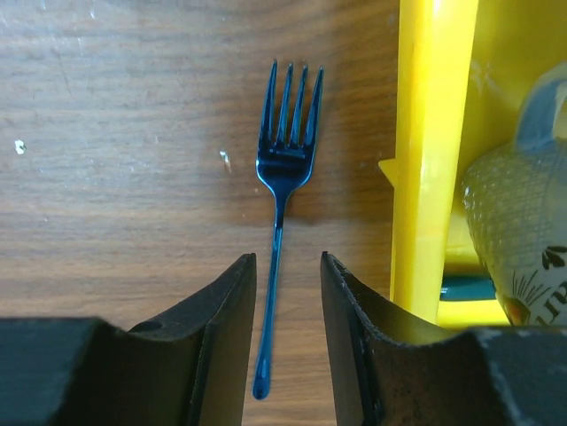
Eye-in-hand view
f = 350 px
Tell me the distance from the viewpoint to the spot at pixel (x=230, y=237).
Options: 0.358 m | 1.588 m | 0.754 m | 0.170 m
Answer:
0.170 m
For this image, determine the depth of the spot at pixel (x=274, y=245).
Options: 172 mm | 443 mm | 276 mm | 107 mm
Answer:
172 mm
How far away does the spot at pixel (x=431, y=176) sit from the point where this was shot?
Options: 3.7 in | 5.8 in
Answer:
3.7 in
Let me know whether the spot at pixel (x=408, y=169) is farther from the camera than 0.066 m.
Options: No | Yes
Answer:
Yes
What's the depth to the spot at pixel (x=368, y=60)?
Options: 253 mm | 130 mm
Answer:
130 mm
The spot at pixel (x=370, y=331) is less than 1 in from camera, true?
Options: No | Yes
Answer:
No
